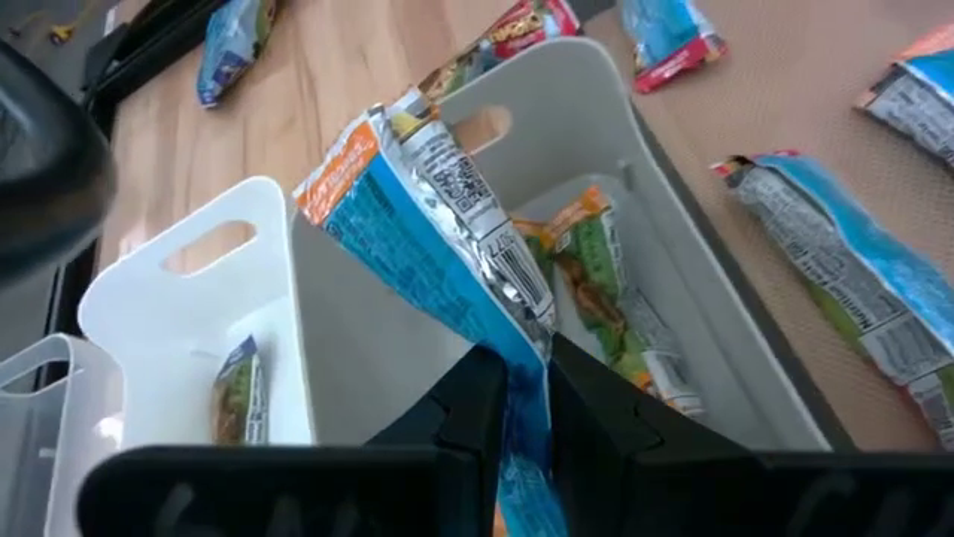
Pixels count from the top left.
Dragging a cursor across the photo from the right edge to the left edge, which would it pass first, the wrapper at <513, 358> or the dark bar at <231, 390>?
the wrapper

If this photo were flipped vertically, top to bottom, would the wrapper at <513, 358> be on the right or left side of the dark bar at <231, 390>?
right

